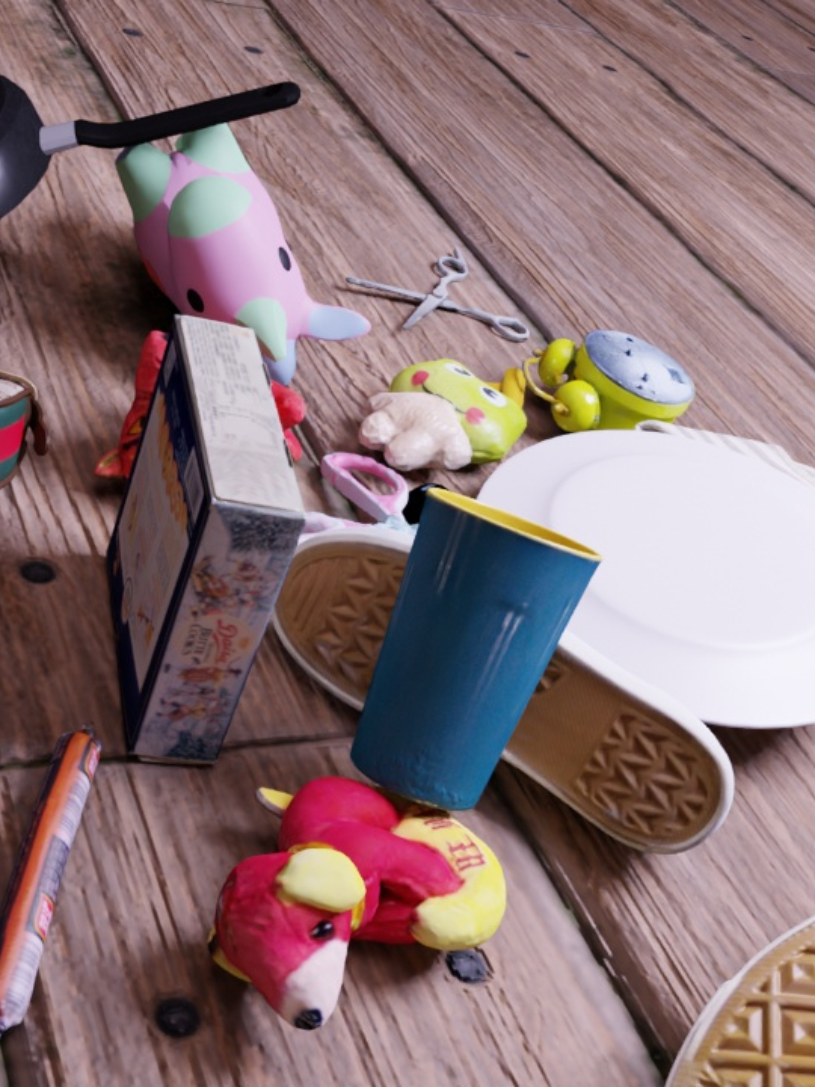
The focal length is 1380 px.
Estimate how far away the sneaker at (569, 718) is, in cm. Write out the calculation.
Edges: (290, 564), (715, 832)
True span parallel to the image plane ≈ 24.0 cm
Apparent span = √((715 − 290)² + (832 − 564)²) = 502 px
Distance = focal length × true span ÷ apparent span = 1380 × 24.0 ÷ 502 = 66.0 cm
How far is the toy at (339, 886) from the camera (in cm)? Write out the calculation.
Edges: (217, 901), (507, 901)
True span parallel to the image plane ≈ 11.5 cm
Apparent span = 507 − 217 = 290 px
Distance = focal length × true span ÷ apparent span = 1380 × 11.5 ÷ 290 = 54.7 cm
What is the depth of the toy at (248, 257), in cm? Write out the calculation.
Edges: (126, 148), (292, 379)
True span parallel to the image plane ≈ 18.1 cm
Apparent span = √((292 − 126)² + (379 − 148)²) = 284 px
Distance = focal length × true span ÷ apparent span = 1380 × 18.1 ÷ 284 = 88.0 cm
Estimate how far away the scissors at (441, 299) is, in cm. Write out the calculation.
Edges: (347, 277), (530, 336)
True span parallel to the image plane ≈ 14.4 cm
Apparent span = √((530 − 347)² + (336 − 277)²) = 192 px
Distance = focal length × true span ÷ apparent span = 1380 × 14.4 ÷ 192 = 103.5 cm
